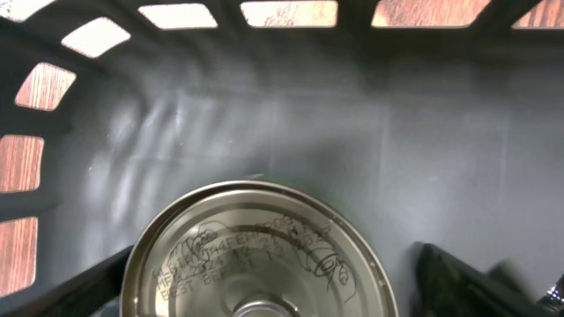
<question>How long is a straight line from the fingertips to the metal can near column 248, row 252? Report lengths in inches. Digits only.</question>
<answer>0.8</answer>
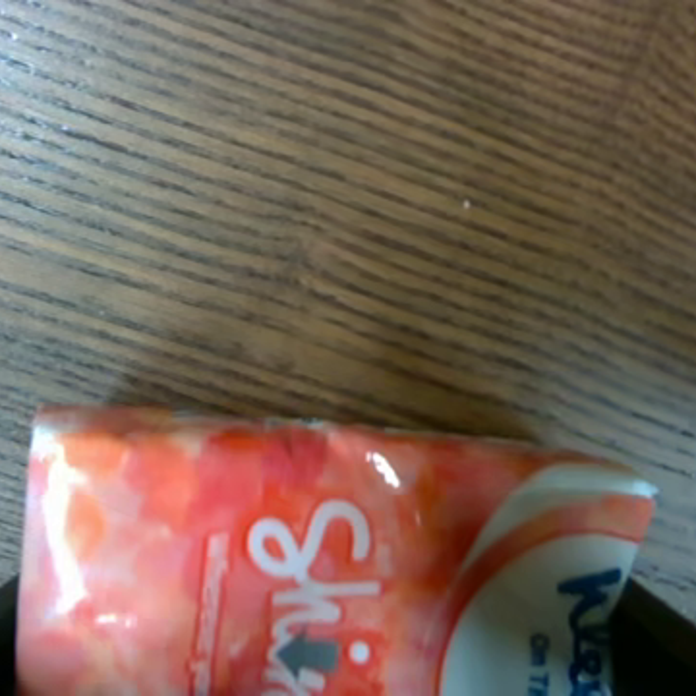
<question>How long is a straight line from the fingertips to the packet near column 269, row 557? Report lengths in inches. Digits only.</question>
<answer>1.2</answer>
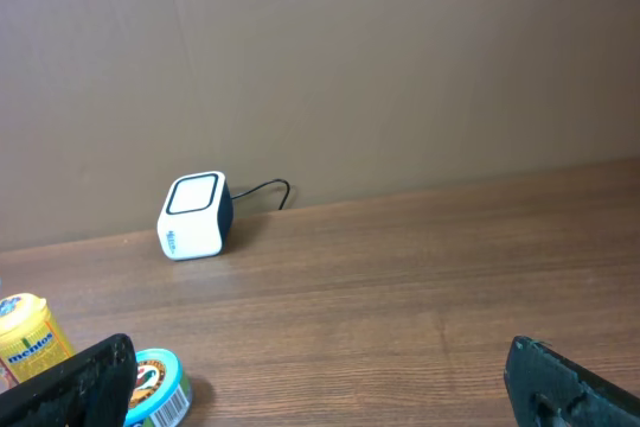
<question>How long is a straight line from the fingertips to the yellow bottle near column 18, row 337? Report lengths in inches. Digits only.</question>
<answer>13.5</answer>
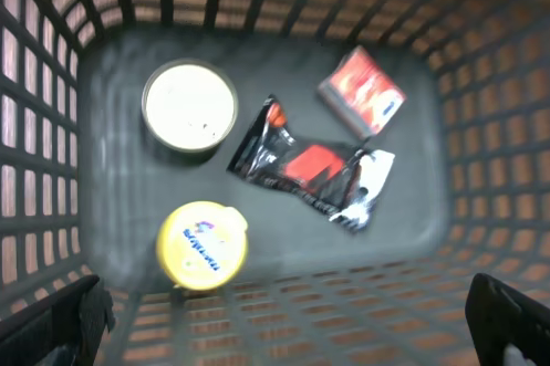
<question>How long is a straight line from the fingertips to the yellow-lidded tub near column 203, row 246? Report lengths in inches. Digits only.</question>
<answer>5.5</answer>
